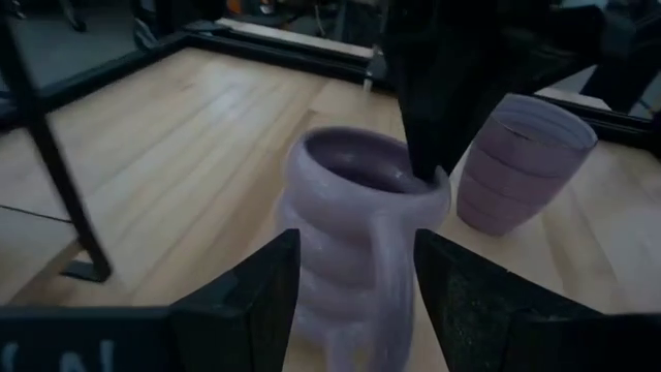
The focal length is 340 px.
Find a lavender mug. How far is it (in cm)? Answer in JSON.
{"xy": [527, 161], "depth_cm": 23.9}
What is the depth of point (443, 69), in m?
0.153
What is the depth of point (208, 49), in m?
0.556
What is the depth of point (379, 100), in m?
0.484
